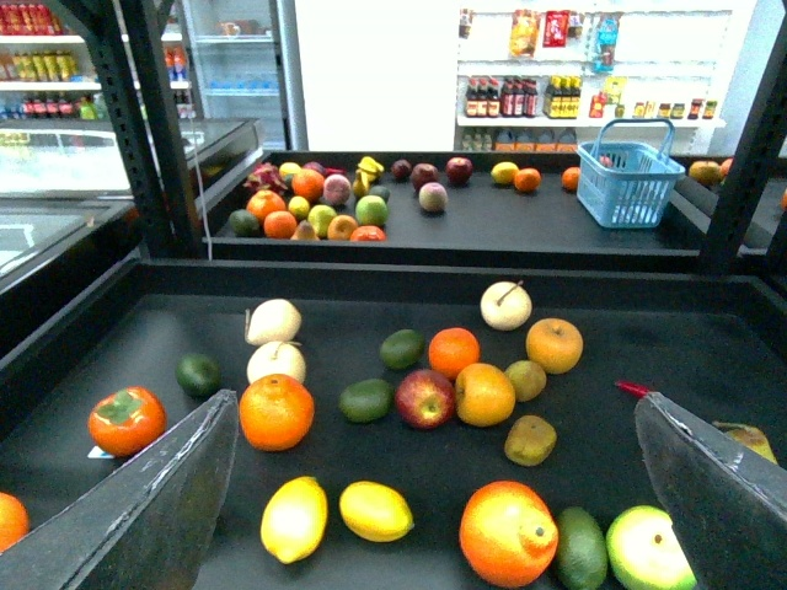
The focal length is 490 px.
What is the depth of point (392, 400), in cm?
71.2
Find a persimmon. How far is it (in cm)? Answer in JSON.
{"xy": [126, 419], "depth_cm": 59.6}
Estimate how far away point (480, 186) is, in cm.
146.6
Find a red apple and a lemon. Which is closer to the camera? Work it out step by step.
Red apple: at (427, 400), depth ≈ 63.2 cm
Lemon: at (376, 511), depth ≈ 51.4 cm
Depths: 51.4 < 63.2
Closer to the camera: lemon
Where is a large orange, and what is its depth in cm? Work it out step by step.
Position in the image: (509, 531)
Endpoints: (466, 559), (548, 510)
Size in pixels = sqrt((548 - 466)^2 + (559 - 510)^2) = 96 px
True size ≈ 9.4 cm
Distance = focal length * true size / size in pixels = 490 * 9.4 / 96 = 48.0 cm
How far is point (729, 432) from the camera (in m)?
0.582
